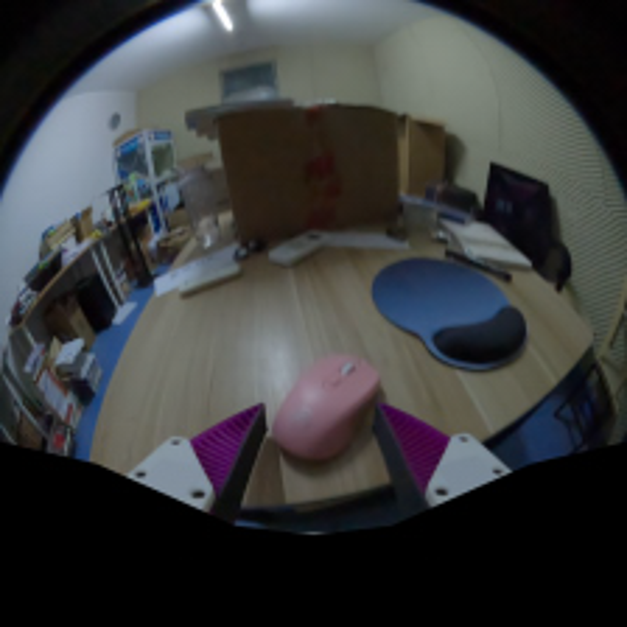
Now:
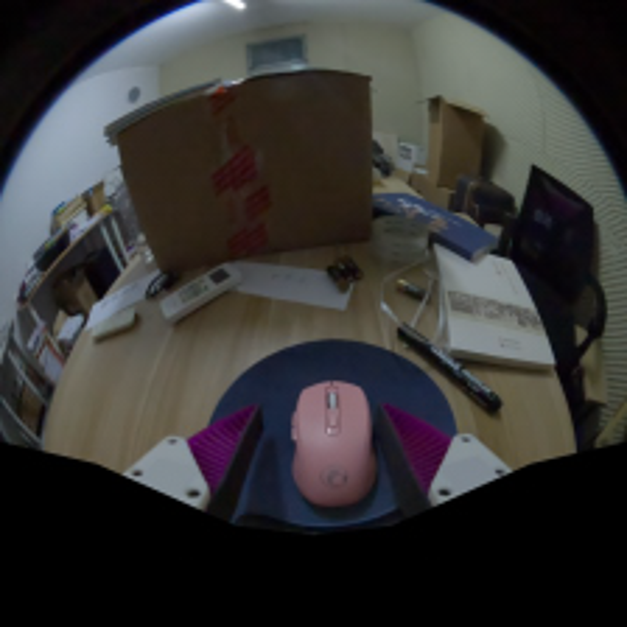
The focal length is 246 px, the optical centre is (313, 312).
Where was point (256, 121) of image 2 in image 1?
[336, 133]
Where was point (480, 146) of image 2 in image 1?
[442, 154]
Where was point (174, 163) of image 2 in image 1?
[275, 151]
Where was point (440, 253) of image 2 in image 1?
[446, 222]
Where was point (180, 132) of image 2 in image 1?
[281, 129]
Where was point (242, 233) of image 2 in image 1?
[319, 211]
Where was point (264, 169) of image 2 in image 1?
[339, 166]
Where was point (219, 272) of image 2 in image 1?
[312, 235]
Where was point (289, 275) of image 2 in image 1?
[362, 237]
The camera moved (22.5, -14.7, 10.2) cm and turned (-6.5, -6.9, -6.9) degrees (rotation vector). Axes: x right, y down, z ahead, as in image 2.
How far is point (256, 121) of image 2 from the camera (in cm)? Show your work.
In image 1: (336, 133)
Lens distortion: too large to triangulate
Estimated depth ≈ 25.8 cm
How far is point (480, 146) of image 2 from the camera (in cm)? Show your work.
In image 1: (442, 154)
Lens distortion: too large to triangulate
Estimated depth ≈ 121.5 cm
